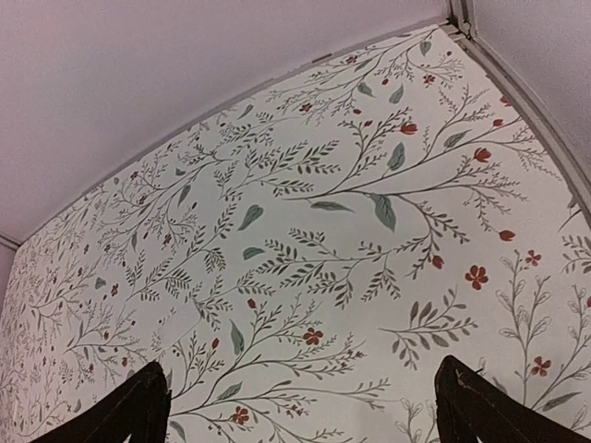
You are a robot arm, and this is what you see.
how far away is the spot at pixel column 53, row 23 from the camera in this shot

27.8 centimeters.

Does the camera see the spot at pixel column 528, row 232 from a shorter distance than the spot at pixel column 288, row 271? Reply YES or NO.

YES.

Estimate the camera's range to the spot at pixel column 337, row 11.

34.6 centimeters.

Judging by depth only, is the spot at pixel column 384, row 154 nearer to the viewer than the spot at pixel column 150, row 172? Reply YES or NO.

YES.

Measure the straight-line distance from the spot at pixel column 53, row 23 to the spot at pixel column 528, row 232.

57.7 centimeters.

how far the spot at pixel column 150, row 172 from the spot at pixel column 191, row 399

32.8 centimeters.

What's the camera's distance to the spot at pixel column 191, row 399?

24.1 centimeters.

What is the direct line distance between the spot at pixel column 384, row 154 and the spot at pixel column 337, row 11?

22.6 centimeters.

